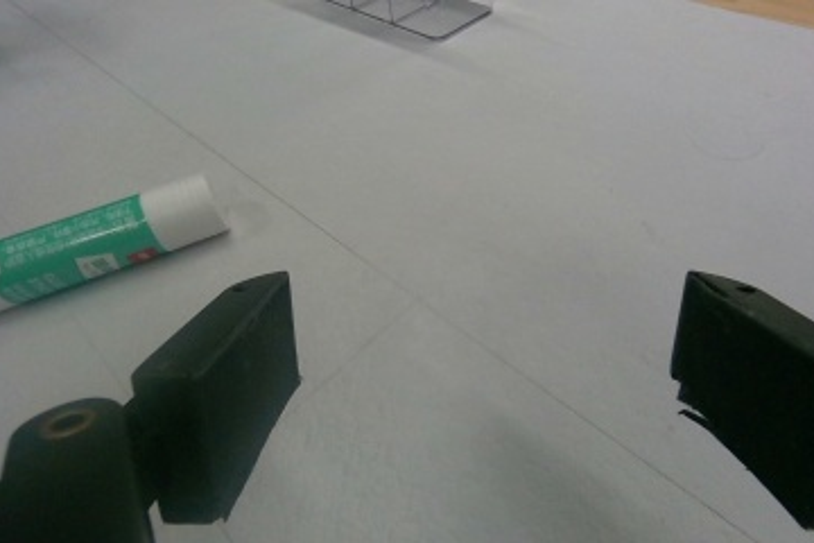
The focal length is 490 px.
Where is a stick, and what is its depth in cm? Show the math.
Location: (87, 245)
Opposite edges: (76, 215), (96, 277)
Size in pixels = √((96 − 76)² + (277 − 215)²) = 65 px
True size ≈ 2.5 cm
Depth = focal length × true size ÷ size in pixels = 490 × 2.5 ÷ 65 = 18.8 cm
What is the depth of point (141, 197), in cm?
19.0
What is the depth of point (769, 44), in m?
0.283
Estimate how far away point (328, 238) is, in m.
0.206
